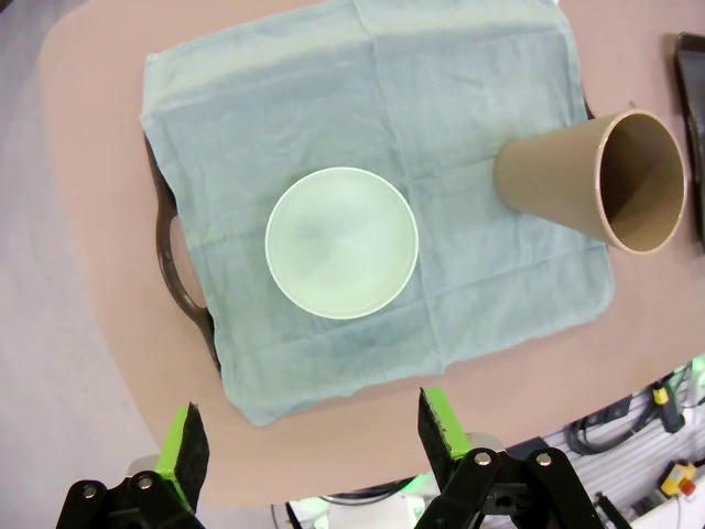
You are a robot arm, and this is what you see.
Q: Less than 20 cm from the camera: is that where the mint green bowl seen at [343, 244] is? Yes or no?
A: No
Q: Less than 51 cm from the camera: is that where the covered tray seen at [167, 256] is? Yes or no?
A: Yes
Q: Less than 10 cm from the camera: is that where the brown cup seen at [584, 182] is? Yes or no?
A: No
Q: Less than 20 cm from the camera: is that where point [643, 273] is? Yes or no?
A: No
Q: Less than 21 cm from the camera: is that where point [661, 305] is? Yes or no?
A: No
Q: Less than 15 cm from the camera: is that where the teal mat seen at [441, 110] is? Yes or no?
A: No
Q: How far off is point [578, 332] from whoever took this picture?
A: About 39 cm
Q: How far from the brown cup seen at [584, 182] is the teal mat seen at [441, 110]?
A: About 17 cm
